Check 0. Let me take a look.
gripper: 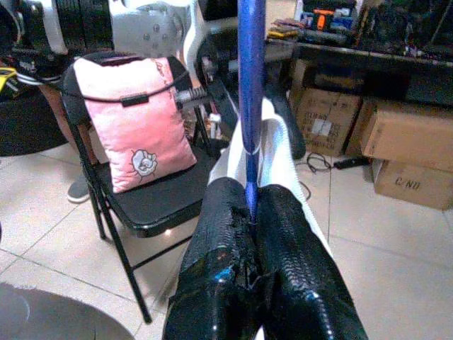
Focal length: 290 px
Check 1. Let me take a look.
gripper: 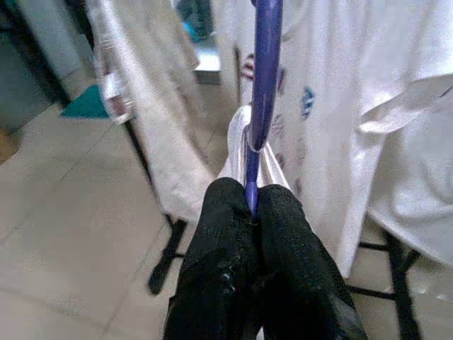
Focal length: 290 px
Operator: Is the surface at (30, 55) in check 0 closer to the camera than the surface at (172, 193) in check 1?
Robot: yes
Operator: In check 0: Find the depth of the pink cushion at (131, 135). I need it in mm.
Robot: 823 mm
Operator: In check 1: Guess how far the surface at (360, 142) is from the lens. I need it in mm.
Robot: 393 mm
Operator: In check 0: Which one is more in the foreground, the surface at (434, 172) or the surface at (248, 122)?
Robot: the surface at (248, 122)
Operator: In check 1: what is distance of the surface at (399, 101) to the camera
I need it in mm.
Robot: 316 mm
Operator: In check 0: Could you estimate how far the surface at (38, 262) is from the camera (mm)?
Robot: 1081 mm
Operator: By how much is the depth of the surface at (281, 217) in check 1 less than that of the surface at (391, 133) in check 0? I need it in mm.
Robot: 1142 mm
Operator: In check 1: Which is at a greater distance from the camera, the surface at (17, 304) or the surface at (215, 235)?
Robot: the surface at (17, 304)
